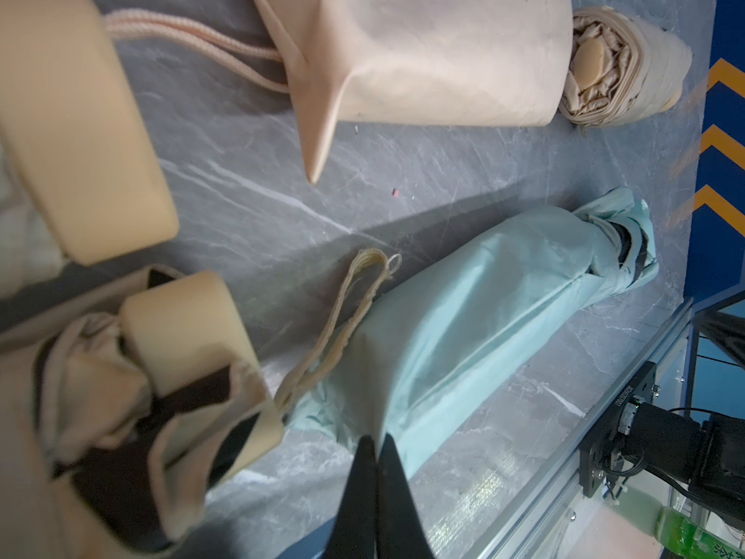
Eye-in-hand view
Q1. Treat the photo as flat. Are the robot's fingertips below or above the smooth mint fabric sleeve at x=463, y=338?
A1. The robot's fingertips appear below the smooth mint fabric sleeve at x=463, y=338 in the photo.

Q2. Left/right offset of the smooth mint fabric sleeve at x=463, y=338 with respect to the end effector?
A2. Roughly 0.035m to the right for the smooth mint fabric sleeve at x=463, y=338.

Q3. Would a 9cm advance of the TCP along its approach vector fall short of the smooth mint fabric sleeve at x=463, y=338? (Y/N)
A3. N.

